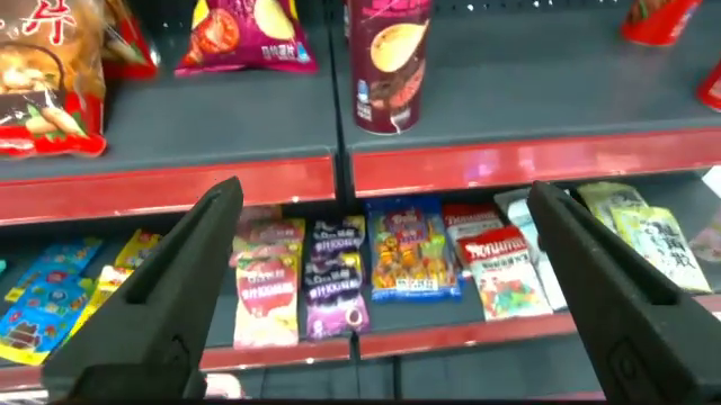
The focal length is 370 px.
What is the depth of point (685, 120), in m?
0.36
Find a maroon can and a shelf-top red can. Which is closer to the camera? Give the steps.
Maroon can: at (389, 21), depth ~ 27.7 cm
Shelf-top red can: at (657, 18), depth ~ 45.5 cm
Depths: 27.7 < 45.5
Closer to the camera: maroon can
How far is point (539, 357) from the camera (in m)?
0.72
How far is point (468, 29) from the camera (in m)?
0.52
